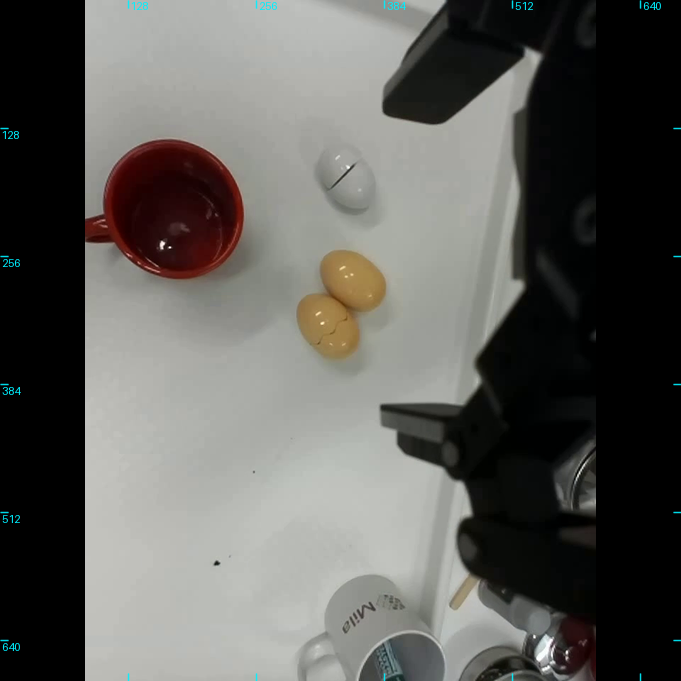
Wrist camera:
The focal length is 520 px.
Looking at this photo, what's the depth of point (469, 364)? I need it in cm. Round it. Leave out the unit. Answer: 52
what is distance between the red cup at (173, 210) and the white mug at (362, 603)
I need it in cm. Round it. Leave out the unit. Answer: 38
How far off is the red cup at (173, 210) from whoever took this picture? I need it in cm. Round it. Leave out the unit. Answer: 42
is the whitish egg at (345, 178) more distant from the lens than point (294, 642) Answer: No.
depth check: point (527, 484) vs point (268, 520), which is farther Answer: point (268, 520)
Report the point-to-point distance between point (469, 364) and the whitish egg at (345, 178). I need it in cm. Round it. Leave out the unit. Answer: 22
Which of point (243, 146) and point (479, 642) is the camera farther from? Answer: point (479, 642)
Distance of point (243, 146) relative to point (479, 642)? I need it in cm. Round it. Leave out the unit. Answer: 57
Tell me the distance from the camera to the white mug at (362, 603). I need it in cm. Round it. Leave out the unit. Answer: 47
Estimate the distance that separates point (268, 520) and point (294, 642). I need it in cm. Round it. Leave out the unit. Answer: 13
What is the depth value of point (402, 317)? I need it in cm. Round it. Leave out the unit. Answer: 49
